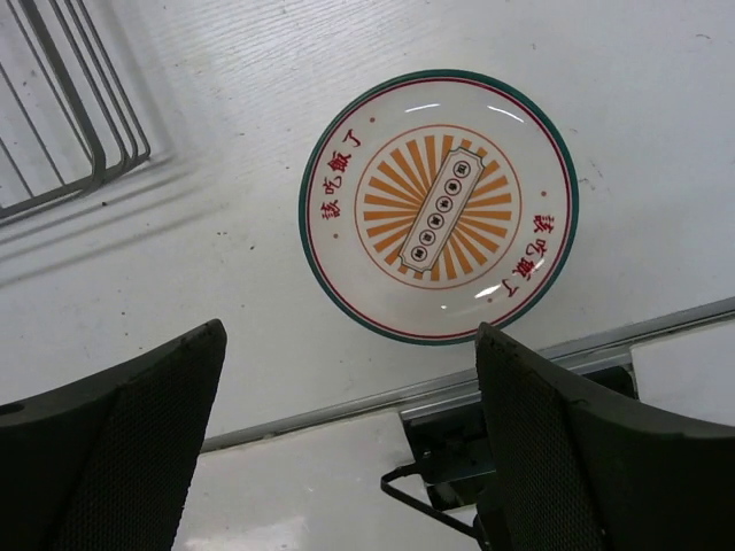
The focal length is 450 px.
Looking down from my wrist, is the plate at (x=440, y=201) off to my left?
no
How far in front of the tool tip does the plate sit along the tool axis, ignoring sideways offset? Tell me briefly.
181 mm ahead.
